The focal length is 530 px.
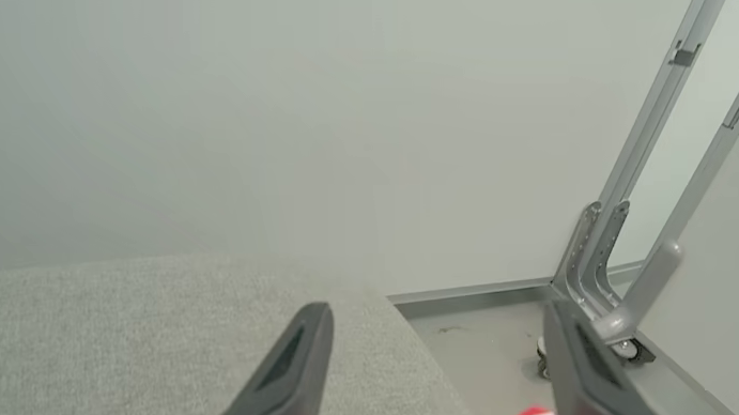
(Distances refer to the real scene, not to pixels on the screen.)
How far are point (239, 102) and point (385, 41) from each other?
0.543 feet

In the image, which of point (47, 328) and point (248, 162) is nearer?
point (47, 328)

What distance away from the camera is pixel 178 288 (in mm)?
308

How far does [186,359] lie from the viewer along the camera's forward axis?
0.845ft

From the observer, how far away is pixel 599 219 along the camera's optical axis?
2.748 ft

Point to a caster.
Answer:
(627,350)

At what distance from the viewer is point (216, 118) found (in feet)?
1.889

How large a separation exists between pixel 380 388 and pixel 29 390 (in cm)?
15.2

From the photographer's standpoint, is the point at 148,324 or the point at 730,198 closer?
the point at 148,324

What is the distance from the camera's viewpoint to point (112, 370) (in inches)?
9.62

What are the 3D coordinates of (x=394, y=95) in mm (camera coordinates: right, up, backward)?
(30, 127, -626)

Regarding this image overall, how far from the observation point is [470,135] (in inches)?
26.95

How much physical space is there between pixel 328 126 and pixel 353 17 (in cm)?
11.8

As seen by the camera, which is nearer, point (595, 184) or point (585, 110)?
point (585, 110)

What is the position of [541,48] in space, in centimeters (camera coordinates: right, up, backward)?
(21.0, 19.3, -64.9)

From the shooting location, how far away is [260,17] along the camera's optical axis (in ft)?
1.766

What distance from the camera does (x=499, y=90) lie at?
26.11 inches

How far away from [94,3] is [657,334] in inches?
30.59
